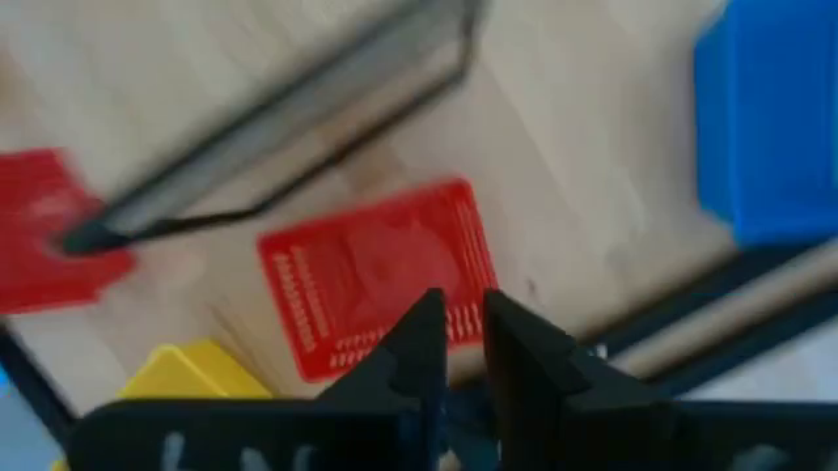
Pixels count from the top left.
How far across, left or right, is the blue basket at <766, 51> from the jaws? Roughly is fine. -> right by 23 cm
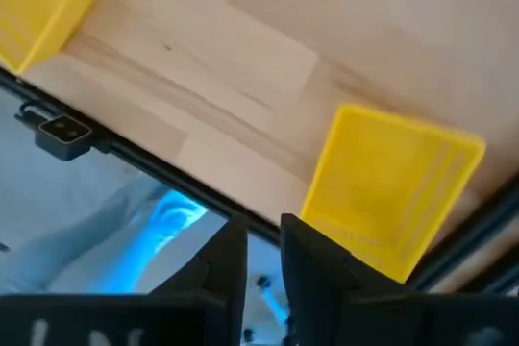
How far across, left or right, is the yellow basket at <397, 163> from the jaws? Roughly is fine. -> right by 15 cm
